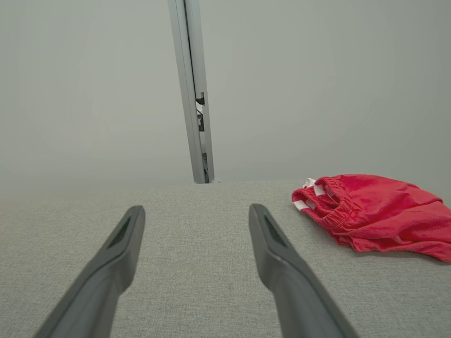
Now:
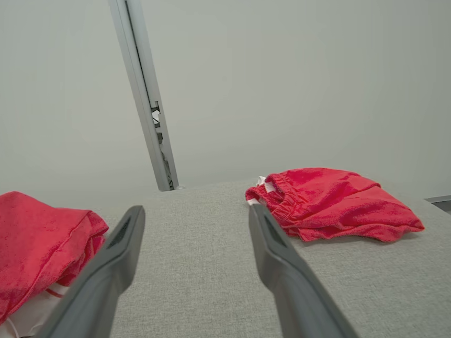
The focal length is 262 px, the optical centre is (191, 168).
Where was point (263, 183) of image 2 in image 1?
[313, 185]
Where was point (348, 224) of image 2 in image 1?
[407, 239]
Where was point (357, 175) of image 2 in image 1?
[416, 187]
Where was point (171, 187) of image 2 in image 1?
[207, 180]
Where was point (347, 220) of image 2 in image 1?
[406, 234]
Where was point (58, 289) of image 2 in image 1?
hidden
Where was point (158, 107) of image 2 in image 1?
[203, 99]
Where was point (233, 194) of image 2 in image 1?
[276, 194]
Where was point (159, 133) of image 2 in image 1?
[200, 125]
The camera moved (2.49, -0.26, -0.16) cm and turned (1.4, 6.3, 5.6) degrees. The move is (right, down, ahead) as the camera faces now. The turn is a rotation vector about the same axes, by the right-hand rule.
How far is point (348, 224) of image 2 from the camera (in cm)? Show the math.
Same point in image 1: (407, 239)
Lens distortion: too large to triangulate
Depth ≈ 28.8 cm
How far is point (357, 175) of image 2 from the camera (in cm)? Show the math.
Same point in image 1: (416, 187)
Lens distortion: too large to triangulate
Depth ≈ 36.7 cm
